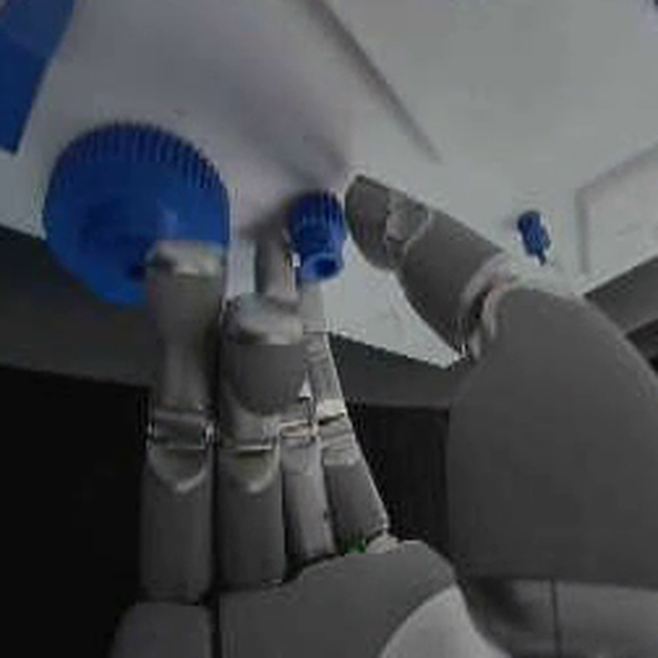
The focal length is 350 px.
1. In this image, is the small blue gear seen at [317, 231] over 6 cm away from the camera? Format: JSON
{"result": true}
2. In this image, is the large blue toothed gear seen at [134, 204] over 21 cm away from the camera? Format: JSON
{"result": false}
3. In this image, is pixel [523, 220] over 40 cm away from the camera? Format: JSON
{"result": false}
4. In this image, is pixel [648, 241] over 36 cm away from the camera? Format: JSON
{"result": false}
